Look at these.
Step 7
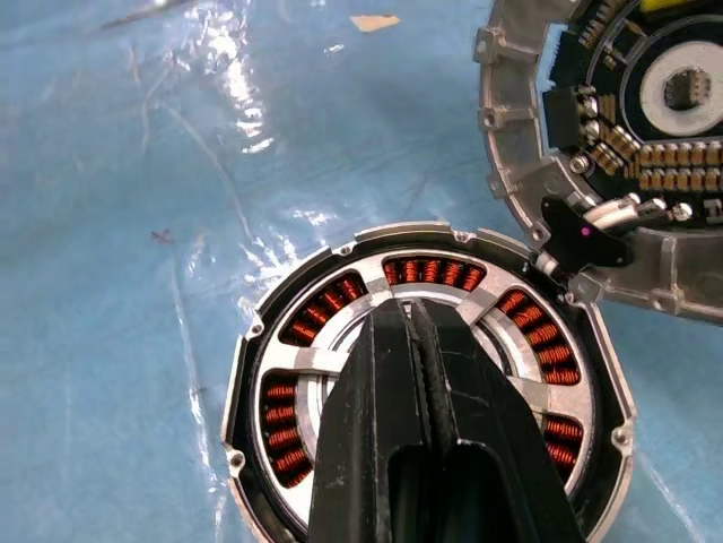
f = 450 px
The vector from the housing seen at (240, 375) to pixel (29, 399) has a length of 101mm.
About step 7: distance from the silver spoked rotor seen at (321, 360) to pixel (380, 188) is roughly 110mm
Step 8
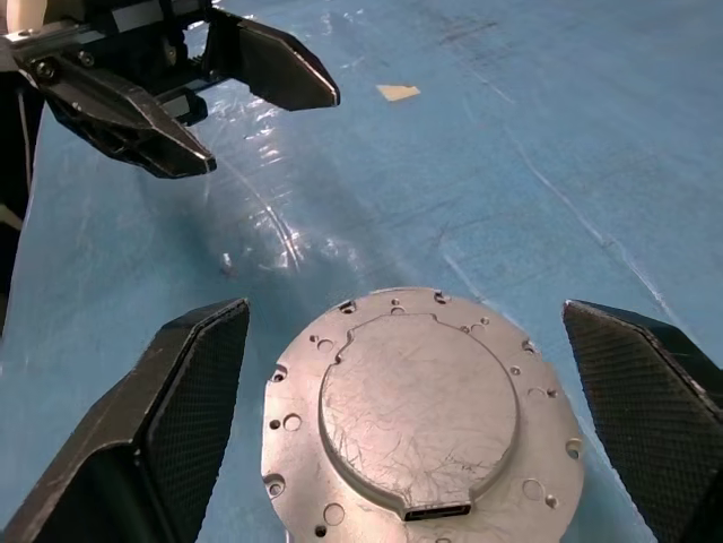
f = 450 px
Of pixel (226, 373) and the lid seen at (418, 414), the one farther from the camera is the lid seen at (418, 414).
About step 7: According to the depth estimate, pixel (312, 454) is 96mm from the camera.
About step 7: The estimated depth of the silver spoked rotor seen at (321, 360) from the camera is 111mm.
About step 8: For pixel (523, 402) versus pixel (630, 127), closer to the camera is pixel (523, 402).
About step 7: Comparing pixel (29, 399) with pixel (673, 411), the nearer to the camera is pixel (673, 411).
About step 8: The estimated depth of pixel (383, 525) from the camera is 101mm.
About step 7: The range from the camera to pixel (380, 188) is 201mm.
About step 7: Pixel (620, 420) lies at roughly 96mm from the camera.
